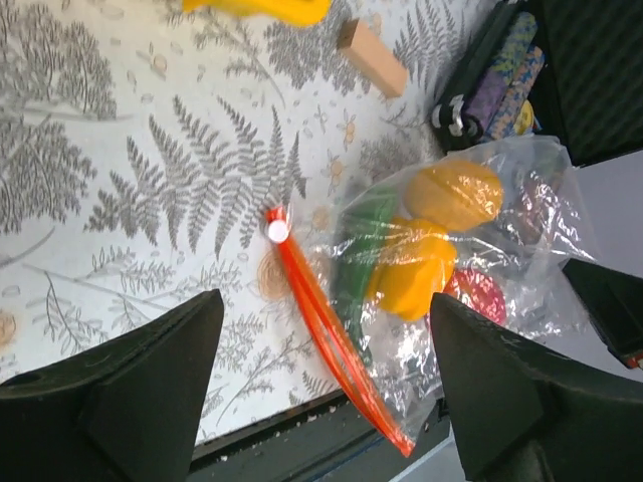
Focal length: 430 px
<question>In this image, which is closer: pixel x=254, y=269 or pixel x=576, y=133?</question>
<answer>Pixel x=254, y=269.</answer>
<question>How far is pixel x=418, y=302 from where the picture was taken? No need to be exact.</question>
<answer>14 in.</answer>
<question>which one is more distant pixel x=63, y=385 or pixel x=554, y=94</question>
<answer>Pixel x=554, y=94.</answer>
<question>Say whether pixel x=301, y=438 is located less than 6.3 in from the camera that shot this.</question>
<answer>No.</answer>
<question>I'm checking: pixel x=568, y=410 further than 1.8 in from the camera?</question>
<answer>Yes.</answer>
